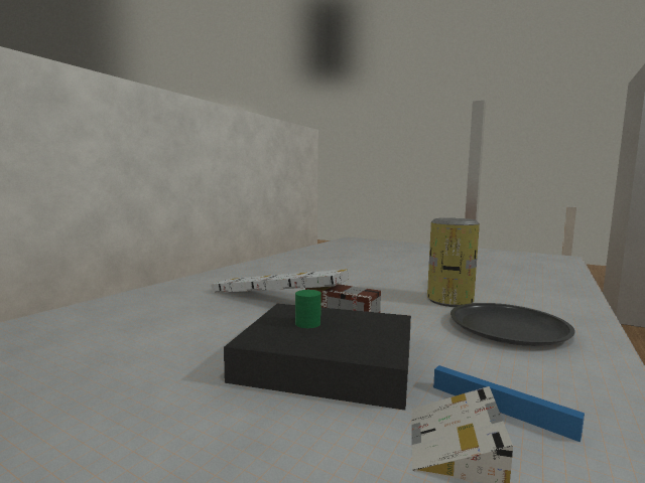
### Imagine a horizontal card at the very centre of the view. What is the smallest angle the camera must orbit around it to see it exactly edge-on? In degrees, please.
8

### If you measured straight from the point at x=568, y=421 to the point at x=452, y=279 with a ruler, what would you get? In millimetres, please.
280

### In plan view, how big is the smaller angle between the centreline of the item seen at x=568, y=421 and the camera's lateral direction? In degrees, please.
41

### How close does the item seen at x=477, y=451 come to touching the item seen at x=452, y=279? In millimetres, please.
265

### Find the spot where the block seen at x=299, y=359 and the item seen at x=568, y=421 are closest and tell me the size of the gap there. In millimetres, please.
22

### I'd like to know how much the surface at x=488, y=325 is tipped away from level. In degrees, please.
1

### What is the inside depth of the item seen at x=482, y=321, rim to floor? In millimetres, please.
8

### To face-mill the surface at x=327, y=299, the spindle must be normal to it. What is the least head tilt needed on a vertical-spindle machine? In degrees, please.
90

